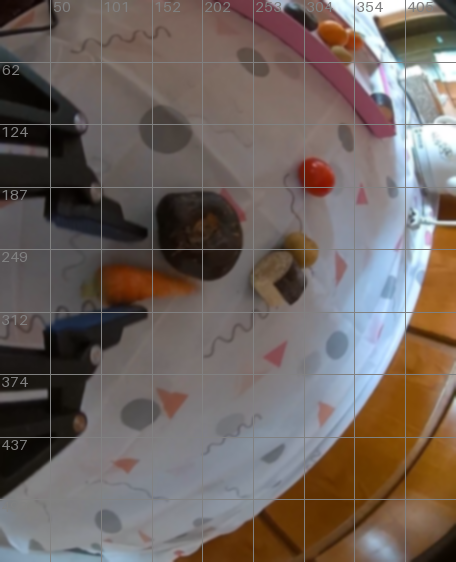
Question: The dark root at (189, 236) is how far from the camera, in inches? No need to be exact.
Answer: roughly 4 inches

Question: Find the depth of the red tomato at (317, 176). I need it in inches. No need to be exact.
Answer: roughly 6 inches

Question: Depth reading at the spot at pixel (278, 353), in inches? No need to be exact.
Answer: roughly 8 inches

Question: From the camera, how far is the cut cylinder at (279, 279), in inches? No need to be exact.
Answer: roughly 5 inches

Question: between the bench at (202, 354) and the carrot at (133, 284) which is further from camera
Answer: the bench

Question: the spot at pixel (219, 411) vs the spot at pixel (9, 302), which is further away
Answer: the spot at pixel (219, 411)

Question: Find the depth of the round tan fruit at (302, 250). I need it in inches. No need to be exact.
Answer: roughly 6 inches

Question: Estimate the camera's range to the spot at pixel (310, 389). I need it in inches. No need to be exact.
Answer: roughly 9 inches

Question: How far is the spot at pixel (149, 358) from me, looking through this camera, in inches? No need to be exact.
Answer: roughly 5 inches

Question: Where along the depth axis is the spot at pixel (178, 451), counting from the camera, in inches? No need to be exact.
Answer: roughly 7 inches

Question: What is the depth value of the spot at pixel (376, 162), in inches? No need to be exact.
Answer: roughly 9 inches

